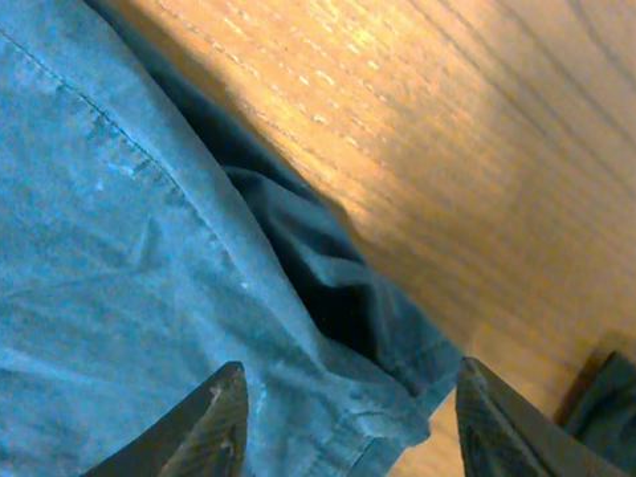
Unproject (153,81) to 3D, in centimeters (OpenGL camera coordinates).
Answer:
(-5.6, 5.3, -15.0)

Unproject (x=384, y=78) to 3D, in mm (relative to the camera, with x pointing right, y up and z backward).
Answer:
(28, 66, -174)

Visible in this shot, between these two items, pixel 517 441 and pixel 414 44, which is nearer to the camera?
pixel 517 441

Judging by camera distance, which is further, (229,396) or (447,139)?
(447,139)

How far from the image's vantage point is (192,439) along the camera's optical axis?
0.065 m

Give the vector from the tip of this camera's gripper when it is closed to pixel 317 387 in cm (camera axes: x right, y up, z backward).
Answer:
(-0.7, -2.5, -7.6)

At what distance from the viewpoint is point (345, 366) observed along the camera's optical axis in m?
0.150

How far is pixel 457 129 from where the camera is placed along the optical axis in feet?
0.586

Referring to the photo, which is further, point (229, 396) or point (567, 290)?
point (567, 290)

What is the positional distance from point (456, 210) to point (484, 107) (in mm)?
46

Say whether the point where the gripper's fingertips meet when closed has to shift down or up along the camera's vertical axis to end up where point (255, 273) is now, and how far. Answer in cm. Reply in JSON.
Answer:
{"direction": "up", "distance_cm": 2.3}

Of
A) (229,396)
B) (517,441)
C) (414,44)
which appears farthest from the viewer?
(414,44)

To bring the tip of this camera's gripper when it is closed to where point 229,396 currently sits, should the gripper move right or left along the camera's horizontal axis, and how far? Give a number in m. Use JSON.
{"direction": "left", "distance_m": 0.023}

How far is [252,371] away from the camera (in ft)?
0.552

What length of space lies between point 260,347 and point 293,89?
10.2cm

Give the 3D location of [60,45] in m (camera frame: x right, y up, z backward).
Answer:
(-0.086, 0.065, -0.149)

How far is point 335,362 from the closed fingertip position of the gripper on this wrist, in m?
0.056

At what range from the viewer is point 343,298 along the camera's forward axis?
16.4 centimetres

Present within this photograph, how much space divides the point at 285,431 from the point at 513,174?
14.4cm

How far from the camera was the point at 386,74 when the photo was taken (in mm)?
174

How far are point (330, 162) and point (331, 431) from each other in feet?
0.356

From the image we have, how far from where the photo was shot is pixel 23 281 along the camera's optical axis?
0.520 ft

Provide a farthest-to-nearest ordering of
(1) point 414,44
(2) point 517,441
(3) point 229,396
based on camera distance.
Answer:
(1) point 414,44, (3) point 229,396, (2) point 517,441

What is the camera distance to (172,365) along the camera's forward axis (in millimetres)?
168

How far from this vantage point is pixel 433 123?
0.177m

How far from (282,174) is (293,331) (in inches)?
2.39

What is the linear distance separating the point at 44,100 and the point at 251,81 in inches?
2.79
